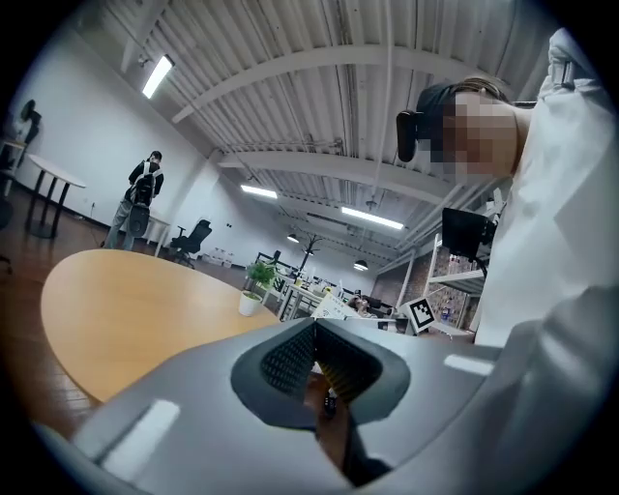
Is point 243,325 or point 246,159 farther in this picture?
point 246,159

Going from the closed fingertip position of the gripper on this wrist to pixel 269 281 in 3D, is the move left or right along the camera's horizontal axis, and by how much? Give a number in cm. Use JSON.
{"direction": "left", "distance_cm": 21.6}

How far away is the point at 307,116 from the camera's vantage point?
175.5 centimetres

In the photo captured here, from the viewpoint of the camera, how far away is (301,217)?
5.097 metres

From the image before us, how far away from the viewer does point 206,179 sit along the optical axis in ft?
10.655

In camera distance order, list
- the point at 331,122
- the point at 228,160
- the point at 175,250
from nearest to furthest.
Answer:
the point at 331,122, the point at 175,250, the point at 228,160

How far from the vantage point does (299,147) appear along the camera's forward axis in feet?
8.104

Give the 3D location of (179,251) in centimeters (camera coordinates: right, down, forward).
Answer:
(-305.2, 16.4, 268.7)

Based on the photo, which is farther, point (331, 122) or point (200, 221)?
point (200, 221)

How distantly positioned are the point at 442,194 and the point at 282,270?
335.7cm

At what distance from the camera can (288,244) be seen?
524.6 cm

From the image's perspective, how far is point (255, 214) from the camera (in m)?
5.609

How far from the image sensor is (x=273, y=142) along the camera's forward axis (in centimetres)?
251.9

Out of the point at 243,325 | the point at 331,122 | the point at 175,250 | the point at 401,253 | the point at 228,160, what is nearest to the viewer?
the point at 243,325

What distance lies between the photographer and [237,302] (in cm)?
76.2

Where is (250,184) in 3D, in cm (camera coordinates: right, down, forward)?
(-210.7, -208.0, 456.2)

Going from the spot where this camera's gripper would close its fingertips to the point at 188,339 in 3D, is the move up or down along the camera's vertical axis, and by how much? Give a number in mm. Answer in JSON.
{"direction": "down", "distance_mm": 230}

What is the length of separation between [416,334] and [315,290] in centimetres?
212.7

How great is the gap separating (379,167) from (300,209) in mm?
3005

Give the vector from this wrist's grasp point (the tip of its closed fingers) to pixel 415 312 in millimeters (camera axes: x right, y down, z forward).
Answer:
(210, 90, 142)

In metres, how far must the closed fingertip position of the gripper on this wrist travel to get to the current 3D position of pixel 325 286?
3.047

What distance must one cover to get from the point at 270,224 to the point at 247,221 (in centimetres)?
101.1

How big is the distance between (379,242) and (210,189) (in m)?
5.286

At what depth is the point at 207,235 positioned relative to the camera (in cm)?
303.6

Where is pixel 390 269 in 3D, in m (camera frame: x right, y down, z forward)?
(2.657, 0.830, 4.549)

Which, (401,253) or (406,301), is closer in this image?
(406,301)

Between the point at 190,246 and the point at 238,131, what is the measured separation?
2716mm
